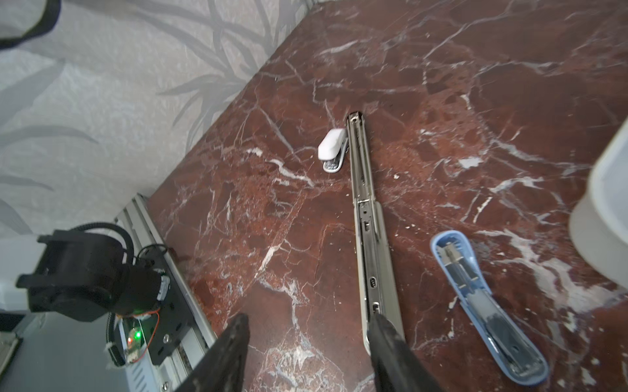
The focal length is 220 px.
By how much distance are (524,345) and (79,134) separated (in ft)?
2.44

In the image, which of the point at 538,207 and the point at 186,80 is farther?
the point at 186,80

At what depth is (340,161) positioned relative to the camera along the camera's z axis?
0.32 m

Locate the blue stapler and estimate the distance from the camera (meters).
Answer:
(489, 305), 0.177 meters

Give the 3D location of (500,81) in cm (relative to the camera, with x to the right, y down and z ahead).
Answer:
(24.8, -13.8, 28.0)

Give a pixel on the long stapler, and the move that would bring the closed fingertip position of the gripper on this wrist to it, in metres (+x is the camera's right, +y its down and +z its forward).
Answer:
[365, 203], offset (0.069, -0.044, 0.159)

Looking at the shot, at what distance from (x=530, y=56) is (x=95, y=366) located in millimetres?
750

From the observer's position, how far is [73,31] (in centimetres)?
41.0

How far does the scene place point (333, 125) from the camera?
1.235 feet

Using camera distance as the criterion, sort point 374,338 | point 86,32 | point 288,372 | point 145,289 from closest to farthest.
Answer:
point 374,338, point 288,372, point 145,289, point 86,32

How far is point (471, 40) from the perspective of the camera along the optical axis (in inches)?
13.09

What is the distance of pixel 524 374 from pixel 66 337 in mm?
675

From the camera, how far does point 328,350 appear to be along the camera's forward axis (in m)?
0.22

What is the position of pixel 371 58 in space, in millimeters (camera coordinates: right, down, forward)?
(124, -245, 416)

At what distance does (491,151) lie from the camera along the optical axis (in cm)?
24.7

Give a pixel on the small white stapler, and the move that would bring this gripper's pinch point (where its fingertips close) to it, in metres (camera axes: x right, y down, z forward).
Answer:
[333,149], offset (0.038, -0.112, 0.211)

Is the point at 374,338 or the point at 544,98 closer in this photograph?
the point at 374,338

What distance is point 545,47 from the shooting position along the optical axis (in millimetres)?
276

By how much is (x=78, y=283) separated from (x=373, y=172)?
367 mm

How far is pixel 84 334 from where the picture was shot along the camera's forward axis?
1.305 ft
